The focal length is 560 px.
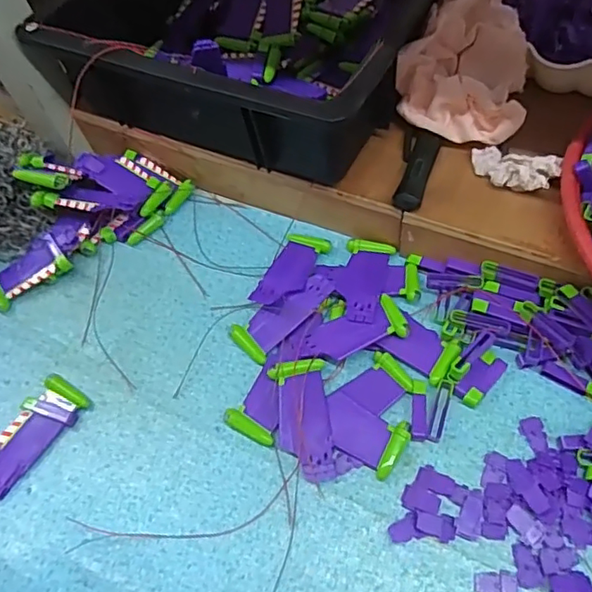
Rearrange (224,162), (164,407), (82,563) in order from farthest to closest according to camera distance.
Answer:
1. (224,162)
2. (164,407)
3. (82,563)

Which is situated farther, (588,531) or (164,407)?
(164,407)

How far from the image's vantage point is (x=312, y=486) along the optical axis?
1.318 feet

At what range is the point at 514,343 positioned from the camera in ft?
1.412

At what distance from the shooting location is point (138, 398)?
458 millimetres

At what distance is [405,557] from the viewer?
37.2cm

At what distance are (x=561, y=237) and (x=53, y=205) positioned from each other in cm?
43.8

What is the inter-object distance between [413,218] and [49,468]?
34.0 cm

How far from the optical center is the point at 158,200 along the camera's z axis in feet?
1.783

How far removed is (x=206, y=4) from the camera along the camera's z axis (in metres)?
0.575

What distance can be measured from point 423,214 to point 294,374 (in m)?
0.166

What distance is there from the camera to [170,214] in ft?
1.802

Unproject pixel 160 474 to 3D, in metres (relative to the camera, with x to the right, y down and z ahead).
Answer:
(-0.099, 0.131, 0.425)

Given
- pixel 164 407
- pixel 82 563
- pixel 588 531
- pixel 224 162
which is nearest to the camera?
pixel 588 531

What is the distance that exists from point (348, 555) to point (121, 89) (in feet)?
1.345

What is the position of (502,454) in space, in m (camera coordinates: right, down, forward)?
(0.150, 0.115, 0.399)

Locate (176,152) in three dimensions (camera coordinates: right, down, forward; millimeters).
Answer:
(-111, -136, 530)

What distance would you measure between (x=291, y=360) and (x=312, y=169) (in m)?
0.160

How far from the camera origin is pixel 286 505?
0.400 meters

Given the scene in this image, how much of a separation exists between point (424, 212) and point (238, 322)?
0.181m

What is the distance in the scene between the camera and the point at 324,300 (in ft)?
1.529

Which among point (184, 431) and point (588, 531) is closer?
point (588, 531)
